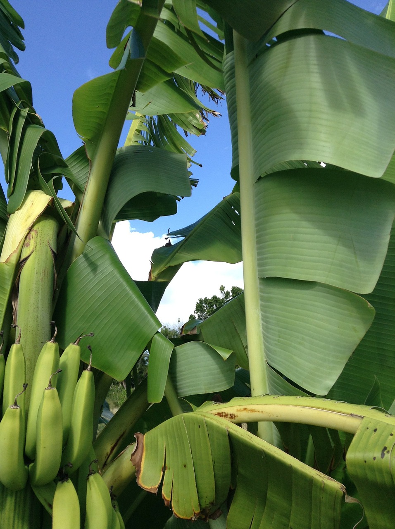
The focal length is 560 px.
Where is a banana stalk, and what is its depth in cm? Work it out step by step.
Location: (37, 291)
Endpoints: (27, 407), (43, 215)
Apparent size = sqrt((43 - 27)^2 + (407 - 215)^2) = 193 px
Real size ≈ 29.7 cm
Distance = focal length * real size / apparent size = 560 * 29.7 / 193 = 86.2 cm
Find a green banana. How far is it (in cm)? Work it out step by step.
Location: (39, 388)
Endpoints: (26, 453), (52, 321)
Apparent size = sqrt((52 - 26)^2 + (453 - 321)^2) = 135 px
Real size ≈ 17.9 cm
Distance = focal length * real size / apparent size = 560 * 17.9 / 135 = 74.3 cm
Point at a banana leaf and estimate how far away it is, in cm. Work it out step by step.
Location: (105, 310)
Endpoints: (86, 245), (126, 376)
Apparent size = sqrt((126 - 86)^2 + (376 - 245)^2) = 137 px
Real size ≈ 21.2 cm
Distance = focal length * real size / apparent size = 560 * 21.2 / 137 = 86.7 cm
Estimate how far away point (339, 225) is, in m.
0.807
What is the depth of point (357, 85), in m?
0.810
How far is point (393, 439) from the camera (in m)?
0.597
